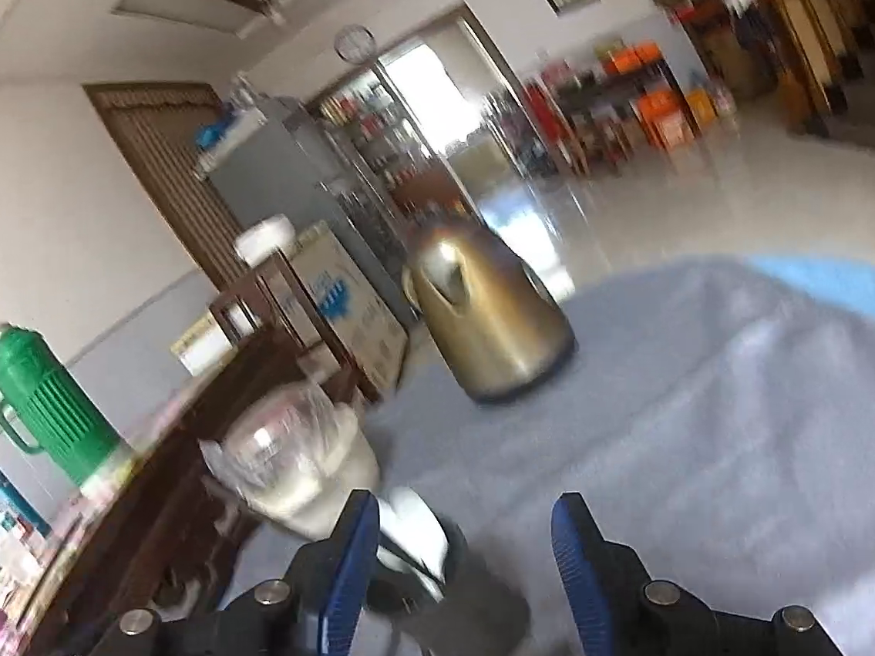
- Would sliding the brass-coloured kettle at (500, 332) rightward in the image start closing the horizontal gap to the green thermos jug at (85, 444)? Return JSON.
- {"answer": "no"}
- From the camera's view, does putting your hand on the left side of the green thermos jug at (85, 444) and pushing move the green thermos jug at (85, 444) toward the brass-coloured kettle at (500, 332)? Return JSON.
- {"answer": "yes"}
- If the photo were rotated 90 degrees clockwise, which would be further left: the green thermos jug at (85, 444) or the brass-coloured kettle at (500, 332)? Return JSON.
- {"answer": "the green thermos jug"}
